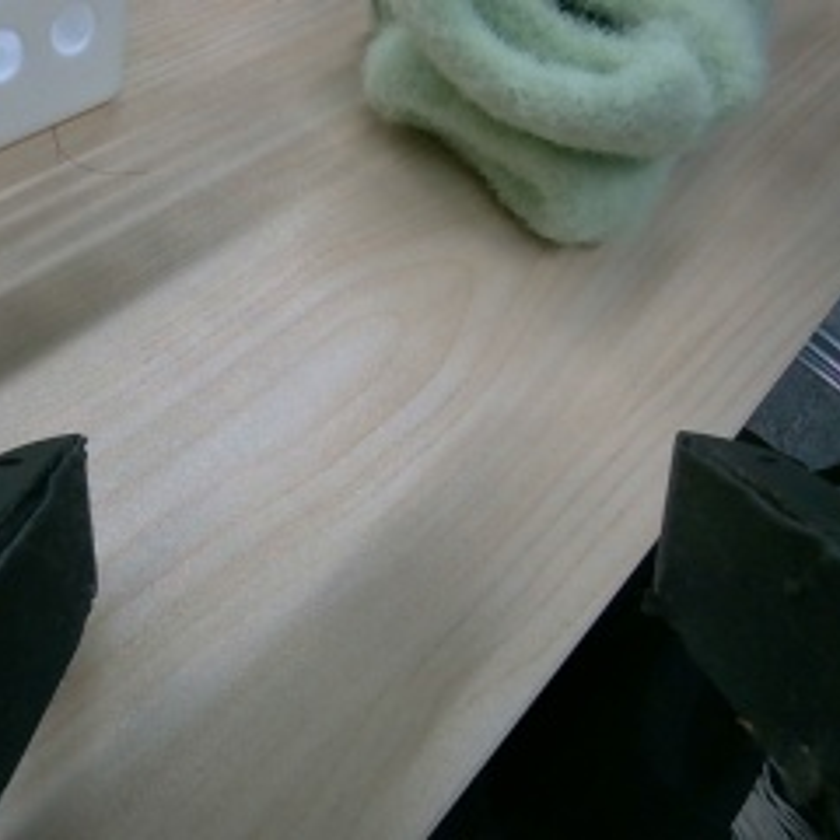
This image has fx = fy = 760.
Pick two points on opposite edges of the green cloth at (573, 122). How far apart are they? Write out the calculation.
True size: about 6.8 cm
Opposite edges: (393, 122), (722, 122)
Size in pixels = 722 - 393 = 329 px
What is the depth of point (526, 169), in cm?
15.6
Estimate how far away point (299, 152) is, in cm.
16.5
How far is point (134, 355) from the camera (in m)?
0.13
